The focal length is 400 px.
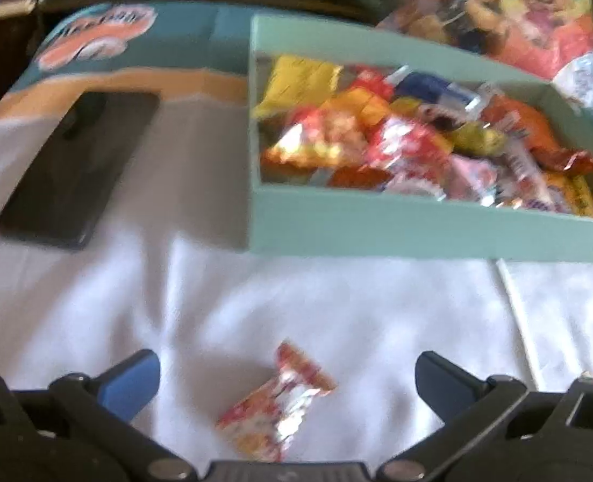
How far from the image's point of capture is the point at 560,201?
310 mm

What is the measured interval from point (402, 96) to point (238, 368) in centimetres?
29.4

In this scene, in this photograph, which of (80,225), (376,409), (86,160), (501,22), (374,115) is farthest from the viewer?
(501,22)

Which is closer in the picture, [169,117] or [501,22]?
[169,117]

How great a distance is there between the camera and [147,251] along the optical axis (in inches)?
9.16

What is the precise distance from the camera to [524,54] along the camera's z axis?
45.3 cm

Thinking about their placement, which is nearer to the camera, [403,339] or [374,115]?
[403,339]

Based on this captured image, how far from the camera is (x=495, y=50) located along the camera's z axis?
456mm

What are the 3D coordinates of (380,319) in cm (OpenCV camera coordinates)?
(5.1, 4.7, 23.5)

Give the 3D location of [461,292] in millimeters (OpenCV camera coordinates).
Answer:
(114, 35, 259)

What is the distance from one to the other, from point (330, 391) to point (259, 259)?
9.3 centimetres

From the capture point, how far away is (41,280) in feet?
0.681

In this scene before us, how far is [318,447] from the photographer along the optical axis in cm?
18.3

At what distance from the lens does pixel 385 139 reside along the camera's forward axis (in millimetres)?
284

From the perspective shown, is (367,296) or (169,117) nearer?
(367,296)

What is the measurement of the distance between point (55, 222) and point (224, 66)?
23.1 cm

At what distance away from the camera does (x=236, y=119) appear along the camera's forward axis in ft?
1.044

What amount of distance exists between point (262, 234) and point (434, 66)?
30.6 cm

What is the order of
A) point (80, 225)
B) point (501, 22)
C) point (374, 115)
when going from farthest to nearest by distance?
1. point (501, 22)
2. point (374, 115)
3. point (80, 225)

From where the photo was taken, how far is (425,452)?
0.065 meters

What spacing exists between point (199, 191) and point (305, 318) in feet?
0.371

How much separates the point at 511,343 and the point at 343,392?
129 millimetres

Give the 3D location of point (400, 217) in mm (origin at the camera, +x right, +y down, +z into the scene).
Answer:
(61, -14, 230)
